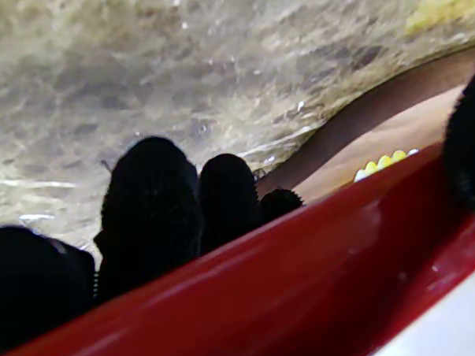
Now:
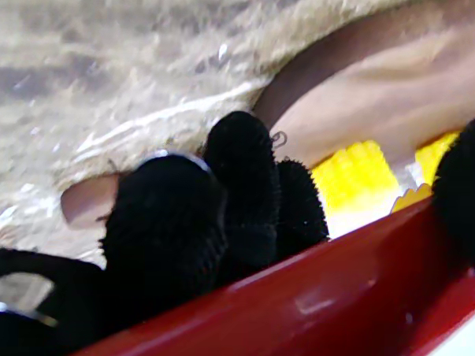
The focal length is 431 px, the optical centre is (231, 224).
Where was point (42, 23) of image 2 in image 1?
[184, 100]
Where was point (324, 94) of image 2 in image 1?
[374, 134]
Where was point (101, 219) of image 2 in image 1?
hidden
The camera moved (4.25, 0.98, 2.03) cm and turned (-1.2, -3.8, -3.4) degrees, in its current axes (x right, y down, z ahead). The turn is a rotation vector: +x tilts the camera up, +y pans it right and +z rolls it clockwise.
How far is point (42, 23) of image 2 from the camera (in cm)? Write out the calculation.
Match in image 1: (184, 100)
Lens distortion: small
Without the rotation = (184, 100) rotated by (1.2, 3.8, 3.4) degrees = (220, 89)
Shift in x = 220 - 42 = 178 px
Pixels from centre = 220 - 231 = -11 px
Depth = (focal length · move right - pixels from centre · move ahead) / shift = (431 · 4.25 - (-11) · 2.03) / 178 = (1831.75 - (-22.33)) / 178 = 1854.08 / 178 = 10.4 cm
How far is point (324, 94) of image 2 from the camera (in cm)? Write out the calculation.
Match in image 1: (374, 134)
Lens distortion: small
Without the rotation = (374, 134) rotated by (1.2, 3.8, 3.4) degrees = (413, 132)
Shift in x = 413 - 324 = 89 px
Pixels from centre = 413 - 231 = 182 px
Depth = (focal length · move right - pixels from centre · move ahead) / shift = (431 · 4.25 - 182 · 2.03) / 89 = (1831.75 - 369.46) / 89 = 1462.29 / 89 = 16.4 cm
